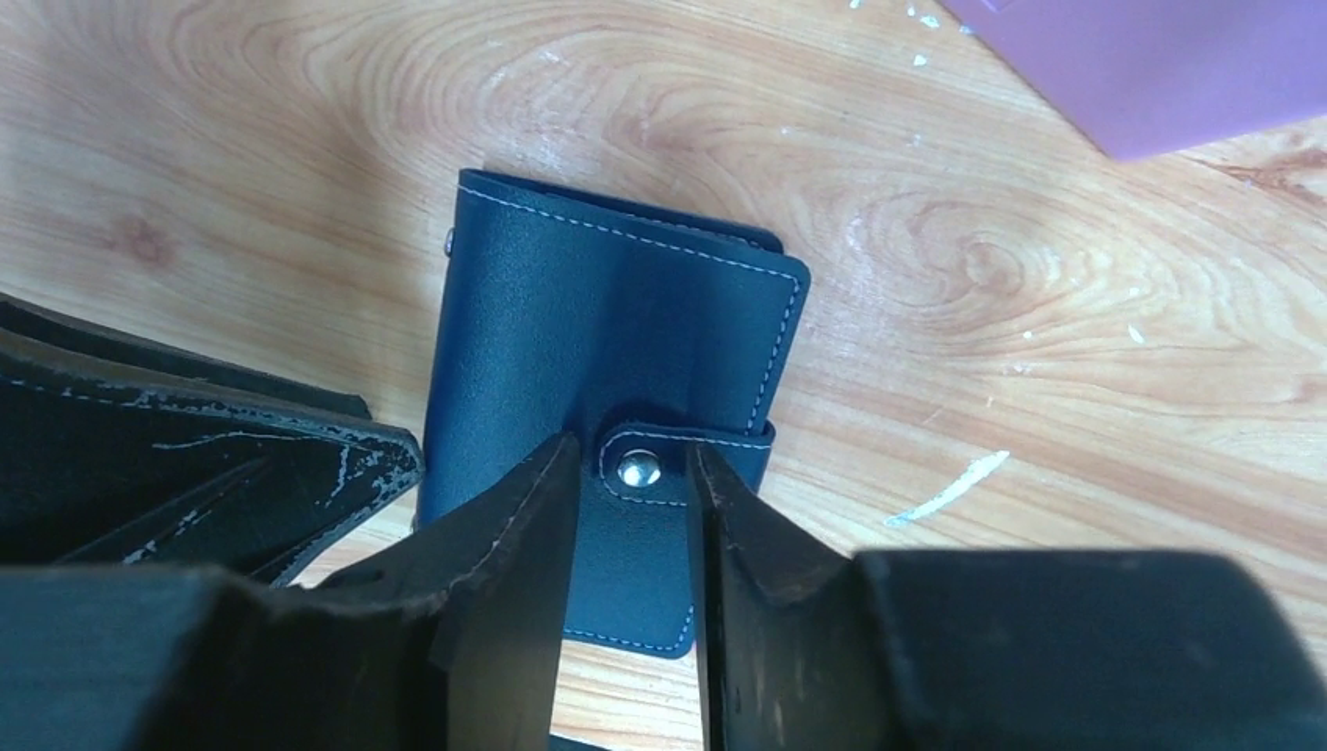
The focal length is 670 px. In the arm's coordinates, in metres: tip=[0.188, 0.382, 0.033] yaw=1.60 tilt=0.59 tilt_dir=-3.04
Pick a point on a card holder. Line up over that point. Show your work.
Card holder: pixel (623, 304)
Going straight down, the gripper lands at: (629, 452)
Gap right in the image ≈ -0.001 m
Gap up in the image ≈ 0.033 m
Image right, in the arm's axes = (cos(yaw), sin(yaw)) = (cos(1.60), sin(1.60)) = (-0.029, 1.000)
Image up, in the arm's axes = (-sin(yaw), cos(yaw)) = (-1.000, -0.029)
Move = gap right · image right + gap up · image up = -0.001 · (-0.029, 1.000) + 0.033 · (-1.000, -0.029) = (-0.033, -0.002) m
Goal = tip + move = (0.188, 0.382) + (-0.033, -0.002) = (0.155, 0.380) m
Length of the move = √((-0.033)² + (-0.002)²) = 0.033 m
Lined up before moving (within 0.02 m)? 0.033 ≥ 0.02, so no
